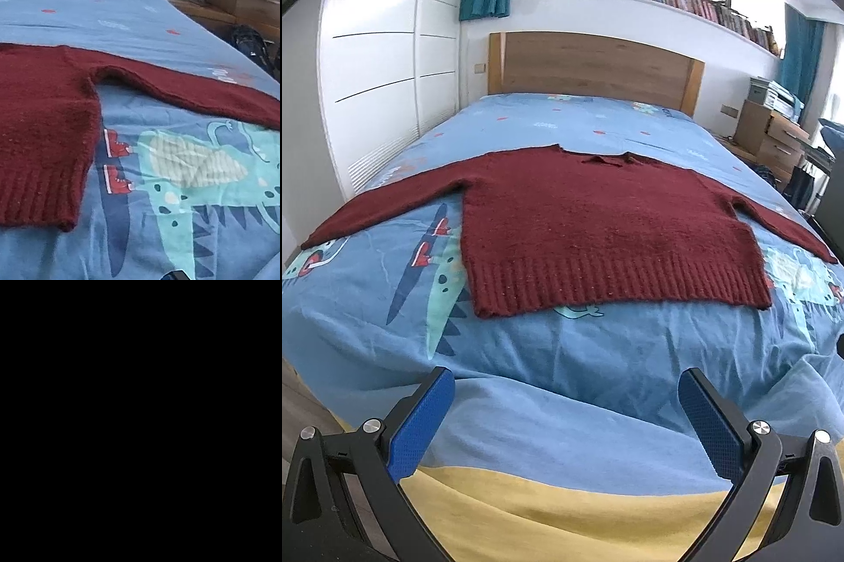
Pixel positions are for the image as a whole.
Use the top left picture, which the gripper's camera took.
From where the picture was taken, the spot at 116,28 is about 83.5 centimetres away.
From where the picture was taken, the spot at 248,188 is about 36.8 centimetres away.
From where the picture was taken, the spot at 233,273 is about 27.4 centimetres away.
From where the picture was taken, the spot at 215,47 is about 84.8 centimetres away.
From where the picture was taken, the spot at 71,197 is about 28.1 centimetres away.
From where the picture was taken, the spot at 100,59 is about 56.6 centimetres away.
